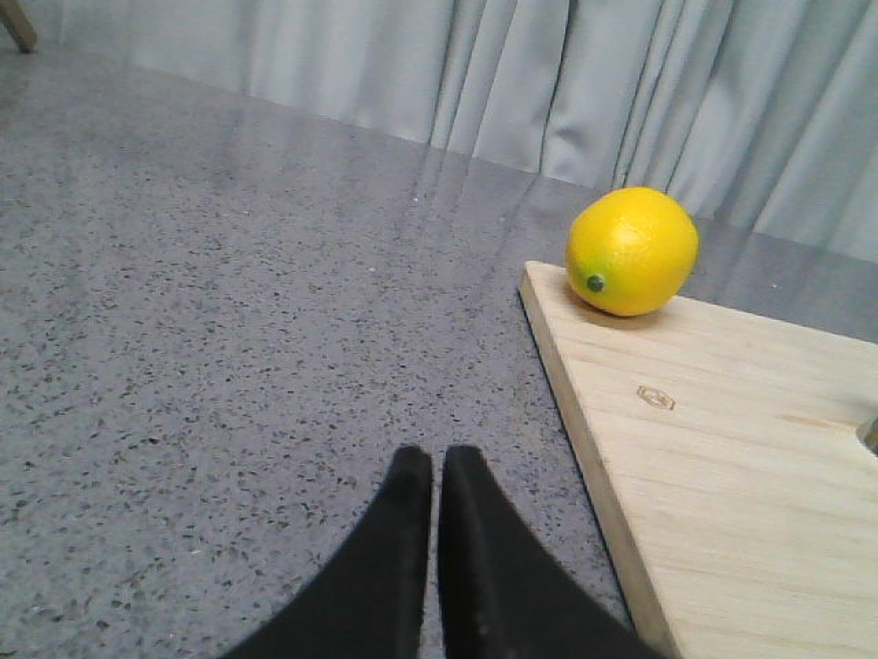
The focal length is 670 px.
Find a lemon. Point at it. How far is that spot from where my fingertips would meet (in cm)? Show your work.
Where the fingertips would meet: pixel (437, 494), depth ≈ 11.6 cm
Lemon: pixel (633, 243), depth ≈ 33.7 cm
Ahead = object depth - fingertip depth = 33.7 - 11.6 = 22.1 cm
Right of the fingertips ≈ 9.6 cm
Down from the fingertips ≈ -6.2 cm
Total distance = sqrt(ahead^2 + right^2 + down^2) = sqrt(22.1^2 + 9.6^2 + (-6.2)^2) = 24.9 cm
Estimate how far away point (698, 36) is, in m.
0.669
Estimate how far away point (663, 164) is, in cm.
73.6
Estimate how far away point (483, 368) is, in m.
0.318
